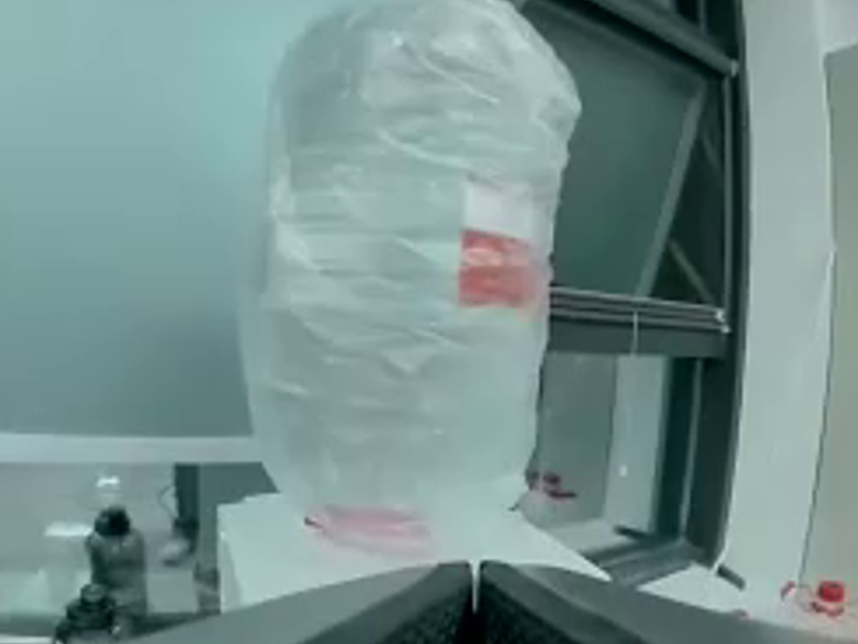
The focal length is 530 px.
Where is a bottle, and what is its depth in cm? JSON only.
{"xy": [425, 117], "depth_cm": 37.4}
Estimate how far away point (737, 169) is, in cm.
143.7
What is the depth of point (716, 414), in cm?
144.2
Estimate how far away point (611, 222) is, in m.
1.395
